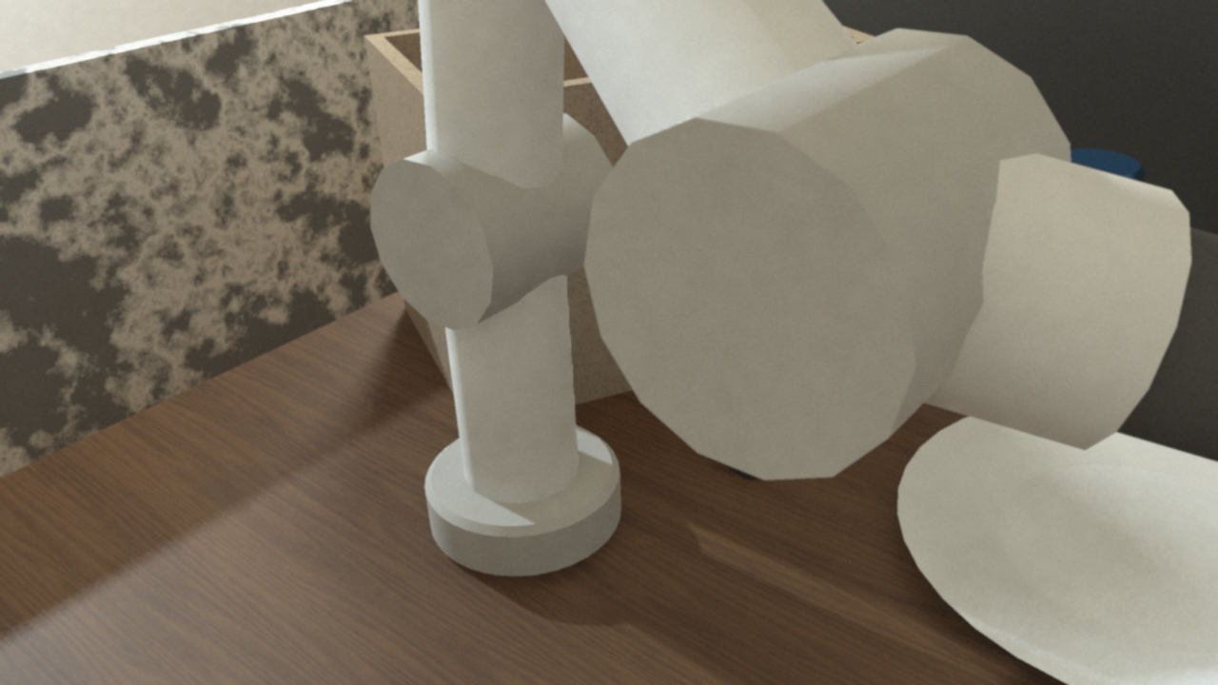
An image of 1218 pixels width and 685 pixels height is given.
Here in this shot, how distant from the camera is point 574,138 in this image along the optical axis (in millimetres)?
512

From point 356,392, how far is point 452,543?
0.21 meters

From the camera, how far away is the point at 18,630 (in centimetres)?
54.6

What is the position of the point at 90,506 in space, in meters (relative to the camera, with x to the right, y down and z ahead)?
(-0.317, 0.100, 0.637)

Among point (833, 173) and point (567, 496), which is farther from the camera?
point (567, 496)

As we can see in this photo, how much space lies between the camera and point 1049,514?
0.59 meters

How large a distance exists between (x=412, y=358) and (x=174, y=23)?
12.285 feet

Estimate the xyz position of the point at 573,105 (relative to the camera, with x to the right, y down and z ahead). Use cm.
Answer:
(-2.1, -14.1, 61.9)

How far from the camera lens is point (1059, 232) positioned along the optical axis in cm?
22.4

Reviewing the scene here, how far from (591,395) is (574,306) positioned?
2.80 inches

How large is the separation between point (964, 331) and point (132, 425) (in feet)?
2.09

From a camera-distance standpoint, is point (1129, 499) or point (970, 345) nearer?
point (970, 345)

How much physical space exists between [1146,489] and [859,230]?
49.8cm

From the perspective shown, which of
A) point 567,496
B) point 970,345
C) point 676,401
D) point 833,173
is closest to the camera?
point 833,173

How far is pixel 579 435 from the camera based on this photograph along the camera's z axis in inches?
24.48

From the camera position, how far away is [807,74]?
0.24m

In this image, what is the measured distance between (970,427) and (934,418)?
0.04m

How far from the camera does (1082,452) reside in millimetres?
635

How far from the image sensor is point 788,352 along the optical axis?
0.22 m

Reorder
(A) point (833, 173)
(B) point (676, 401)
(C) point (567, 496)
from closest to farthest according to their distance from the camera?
(A) point (833, 173) → (B) point (676, 401) → (C) point (567, 496)

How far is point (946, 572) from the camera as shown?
538 mm

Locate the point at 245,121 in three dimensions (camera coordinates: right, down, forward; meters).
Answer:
(-0.315, -0.192, 0.905)
